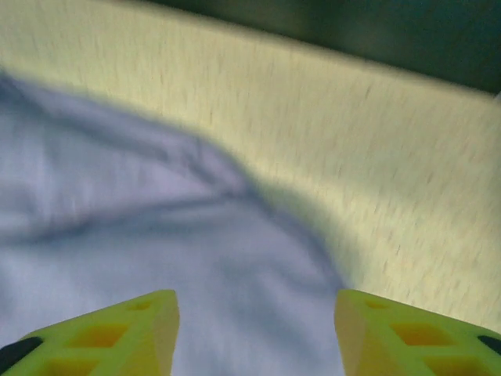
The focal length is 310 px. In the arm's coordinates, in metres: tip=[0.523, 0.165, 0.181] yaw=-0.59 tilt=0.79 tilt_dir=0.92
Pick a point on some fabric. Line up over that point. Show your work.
Fabric: pixel (122, 207)
Going straight down, the gripper lands at: (243, 300)
Offset right in the picture ≈ -0.106 m
Offset up in the picture ≈ 0.078 m
Picture right, in the arm's axes = (cos(yaw), sin(yaw)) = (cos(-0.59), sin(-0.59)) = (0.831, -0.556)
Picture up, in the arm's axes = (-sin(yaw), cos(yaw)) = (0.556, 0.831)
Move = offset right × picture right + offset up × picture up = -0.106 × (0.831, -0.556) + 0.078 × (0.556, 0.831) = (-0.045, 0.124) m
Target = tip + move = (0.523, 0.165) + (-0.045, 0.124) = (0.478, 0.289) m
Length of the move = √((-0.045)² + 0.124²) = 0.132 m
Lined up before the move (within 0.02 m)? 0.132 ≥ 0.02, so no
